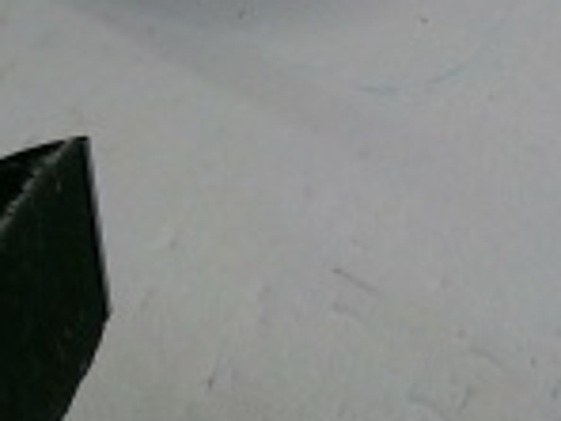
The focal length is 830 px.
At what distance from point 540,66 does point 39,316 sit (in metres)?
0.205

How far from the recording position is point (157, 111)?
243mm

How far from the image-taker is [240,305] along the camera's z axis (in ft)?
0.646

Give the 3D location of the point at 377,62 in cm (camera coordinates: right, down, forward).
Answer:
(3.1, -4.6, 25.9)

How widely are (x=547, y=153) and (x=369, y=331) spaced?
3.19 inches

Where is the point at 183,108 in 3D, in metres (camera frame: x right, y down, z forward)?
(-0.028, -0.030, 0.245)

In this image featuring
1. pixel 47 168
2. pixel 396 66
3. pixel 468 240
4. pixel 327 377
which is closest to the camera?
pixel 47 168

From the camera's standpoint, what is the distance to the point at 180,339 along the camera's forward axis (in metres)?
0.191

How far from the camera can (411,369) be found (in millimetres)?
184

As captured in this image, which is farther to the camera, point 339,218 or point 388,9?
point 388,9

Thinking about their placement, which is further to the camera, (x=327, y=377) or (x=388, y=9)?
(x=388, y=9)

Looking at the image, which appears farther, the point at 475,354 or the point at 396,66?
the point at 396,66

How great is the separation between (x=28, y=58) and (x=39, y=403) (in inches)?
7.46

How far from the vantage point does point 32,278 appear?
91mm

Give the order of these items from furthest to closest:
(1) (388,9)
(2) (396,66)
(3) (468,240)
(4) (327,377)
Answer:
(1) (388,9) > (2) (396,66) > (3) (468,240) > (4) (327,377)

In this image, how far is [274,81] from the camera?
253 millimetres

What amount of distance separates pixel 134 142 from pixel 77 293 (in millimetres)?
136

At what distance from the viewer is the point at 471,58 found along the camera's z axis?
26.0 cm

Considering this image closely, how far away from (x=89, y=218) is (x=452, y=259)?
0.385 ft

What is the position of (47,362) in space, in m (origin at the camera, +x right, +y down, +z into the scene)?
(-0.026, 0.017, 0.094)

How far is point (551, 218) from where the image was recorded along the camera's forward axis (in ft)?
0.702

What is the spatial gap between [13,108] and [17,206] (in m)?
0.166

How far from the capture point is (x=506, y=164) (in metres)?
0.227
